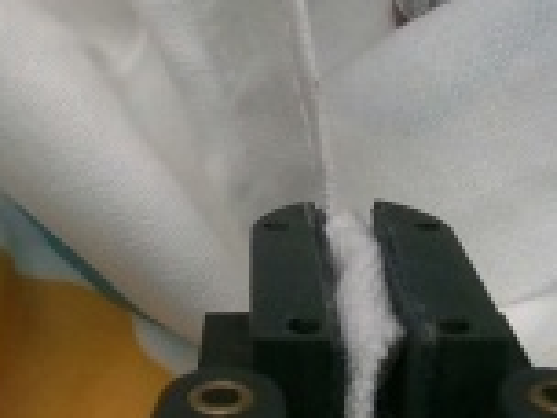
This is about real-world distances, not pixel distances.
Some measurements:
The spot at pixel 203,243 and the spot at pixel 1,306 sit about 6.5 cm from each other.
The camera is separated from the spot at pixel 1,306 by 17.0 cm.
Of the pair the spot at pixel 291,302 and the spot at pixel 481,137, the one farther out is the spot at pixel 481,137.
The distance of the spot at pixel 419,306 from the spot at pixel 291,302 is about 1.4 cm.
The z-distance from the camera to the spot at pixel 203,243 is 12.8 cm.
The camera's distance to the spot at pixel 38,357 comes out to 16.6 cm.
